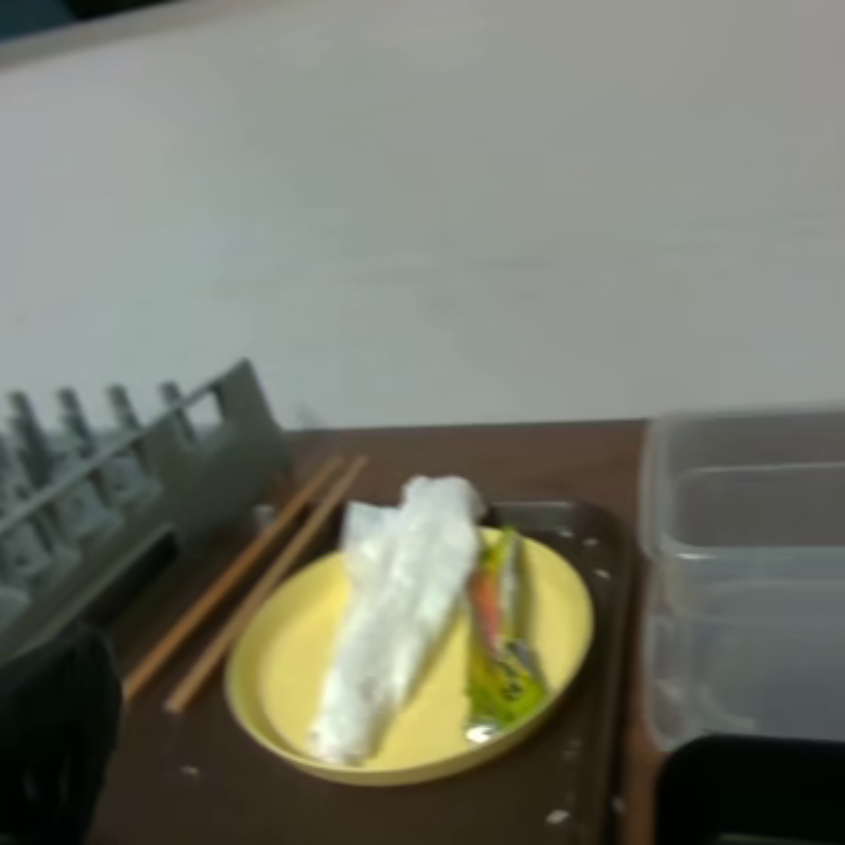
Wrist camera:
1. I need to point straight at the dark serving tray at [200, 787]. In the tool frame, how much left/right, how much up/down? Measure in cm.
12.8 to the left, then 22.0 down
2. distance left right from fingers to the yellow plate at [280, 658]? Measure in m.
0.110 to the left
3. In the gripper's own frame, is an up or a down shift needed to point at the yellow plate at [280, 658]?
down
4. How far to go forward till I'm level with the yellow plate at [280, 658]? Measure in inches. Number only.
9.6
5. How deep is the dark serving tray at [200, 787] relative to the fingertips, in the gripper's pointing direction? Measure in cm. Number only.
16.7
